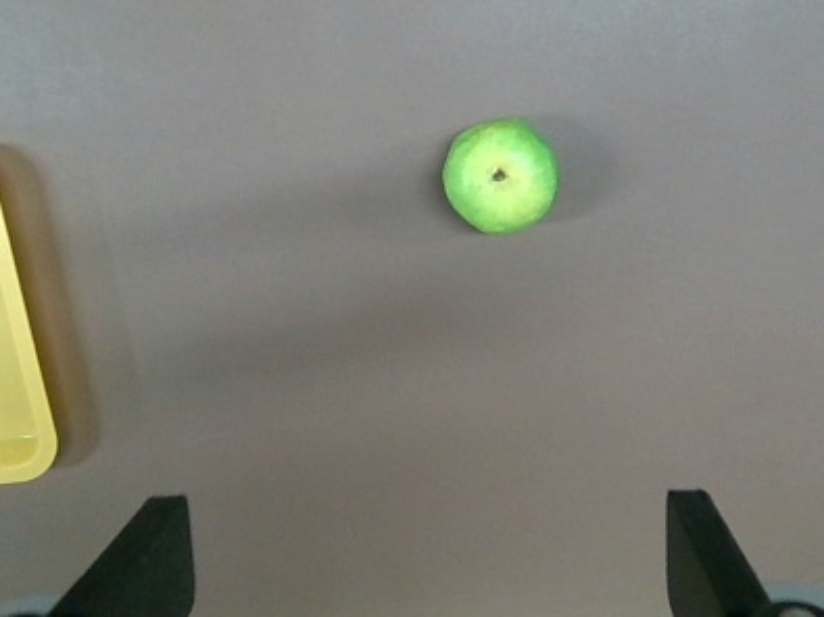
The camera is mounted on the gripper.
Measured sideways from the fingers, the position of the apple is 25 mm to the right.
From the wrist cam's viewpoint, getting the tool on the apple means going up.
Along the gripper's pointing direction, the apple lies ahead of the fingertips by 366 mm.
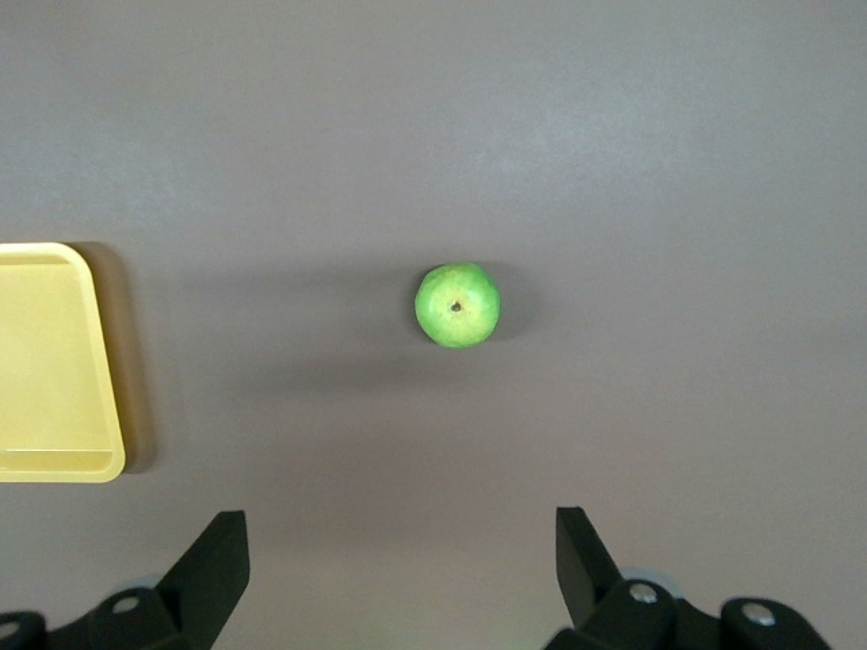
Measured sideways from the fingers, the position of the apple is 32 mm to the right.
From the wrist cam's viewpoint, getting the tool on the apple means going up.
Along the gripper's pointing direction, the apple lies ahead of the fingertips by 295 mm.
